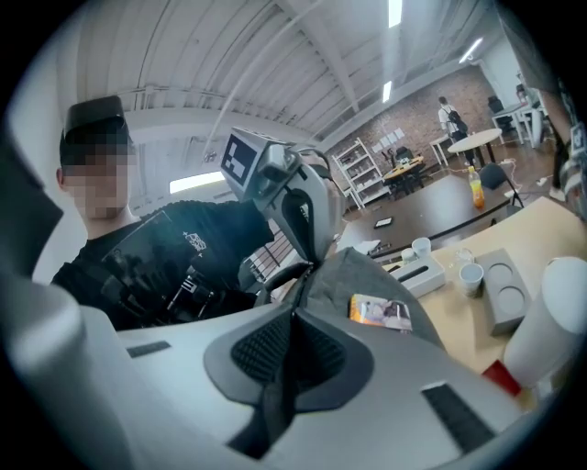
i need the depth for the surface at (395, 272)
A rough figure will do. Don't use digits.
forty-four centimetres
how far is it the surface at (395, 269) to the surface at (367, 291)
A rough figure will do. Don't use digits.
fifty-three centimetres
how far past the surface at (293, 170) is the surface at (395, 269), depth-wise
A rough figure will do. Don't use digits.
thirty-six centimetres
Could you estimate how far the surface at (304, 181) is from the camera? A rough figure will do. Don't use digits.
fifteen centimetres
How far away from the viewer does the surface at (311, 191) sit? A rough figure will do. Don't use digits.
fifteen centimetres
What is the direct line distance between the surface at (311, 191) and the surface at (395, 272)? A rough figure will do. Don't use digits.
fifty-one centimetres
